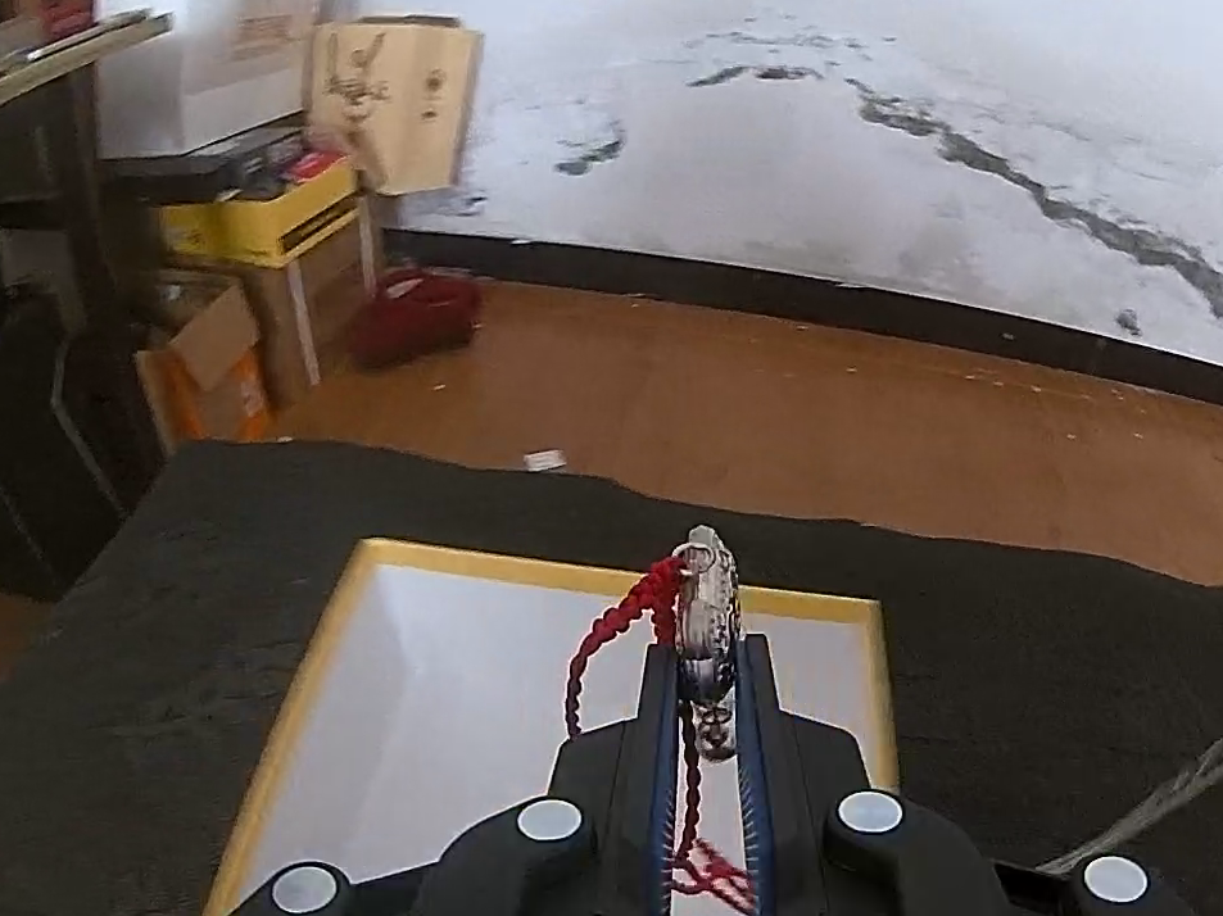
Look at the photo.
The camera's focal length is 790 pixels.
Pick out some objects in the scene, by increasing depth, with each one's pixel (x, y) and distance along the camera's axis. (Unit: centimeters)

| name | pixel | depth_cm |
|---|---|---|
| brown cardboard box | [203, 379] | 100.5 |
| yellow box | [248, 227] | 107.1 |
| brown cardboard box | [303, 308] | 124.2 |
| brown cardboard box | [393, 94] | 129.4 |

